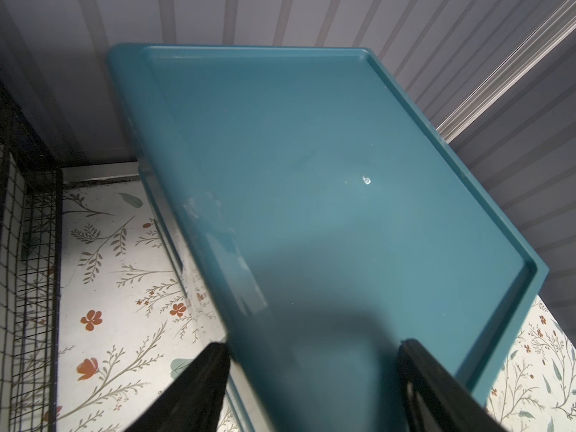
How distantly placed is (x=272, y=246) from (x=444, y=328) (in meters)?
0.082

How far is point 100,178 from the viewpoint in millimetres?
317

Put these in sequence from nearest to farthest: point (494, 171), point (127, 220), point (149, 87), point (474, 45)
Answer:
1. point (149, 87)
2. point (127, 220)
3. point (474, 45)
4. point (494, 171)

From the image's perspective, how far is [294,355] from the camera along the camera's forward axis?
0.244ft

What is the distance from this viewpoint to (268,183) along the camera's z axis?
0.106 m

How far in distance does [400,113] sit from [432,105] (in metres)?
0.432

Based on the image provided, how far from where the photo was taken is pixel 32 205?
278 mm

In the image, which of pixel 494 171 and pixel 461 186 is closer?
pixel 461 186

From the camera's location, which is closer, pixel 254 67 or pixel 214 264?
pixel 214 264

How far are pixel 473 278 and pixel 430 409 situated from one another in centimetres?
8.0

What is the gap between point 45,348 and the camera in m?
0.231

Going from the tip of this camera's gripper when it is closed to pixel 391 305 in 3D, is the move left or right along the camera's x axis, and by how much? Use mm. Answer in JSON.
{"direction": "right", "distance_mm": 34}

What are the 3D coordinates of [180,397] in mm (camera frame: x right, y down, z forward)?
(-28, 46, 67)

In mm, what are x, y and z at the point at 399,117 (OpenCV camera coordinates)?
(78, -65, 163)

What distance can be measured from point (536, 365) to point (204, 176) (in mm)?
580

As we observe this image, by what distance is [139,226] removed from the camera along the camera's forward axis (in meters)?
0.302

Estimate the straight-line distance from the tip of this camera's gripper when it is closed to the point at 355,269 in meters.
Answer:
0.036

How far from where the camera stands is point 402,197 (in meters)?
0.129

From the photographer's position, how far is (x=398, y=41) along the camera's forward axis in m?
0.337

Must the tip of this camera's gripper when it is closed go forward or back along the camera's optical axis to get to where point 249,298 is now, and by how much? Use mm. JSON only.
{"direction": "back", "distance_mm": 19}

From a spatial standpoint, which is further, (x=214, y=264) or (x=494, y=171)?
(x=494, y=171)

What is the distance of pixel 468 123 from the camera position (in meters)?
0.554

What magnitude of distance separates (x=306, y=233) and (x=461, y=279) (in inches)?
3.37

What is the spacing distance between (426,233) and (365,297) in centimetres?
5.6

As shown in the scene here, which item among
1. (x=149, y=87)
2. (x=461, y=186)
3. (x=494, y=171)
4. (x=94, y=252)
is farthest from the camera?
(x=494, y=171)

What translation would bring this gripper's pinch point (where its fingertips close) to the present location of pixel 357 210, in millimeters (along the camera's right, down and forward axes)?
(25, -53, 19)

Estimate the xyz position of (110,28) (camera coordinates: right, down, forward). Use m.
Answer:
(-0.156, -0.156, 0.228)
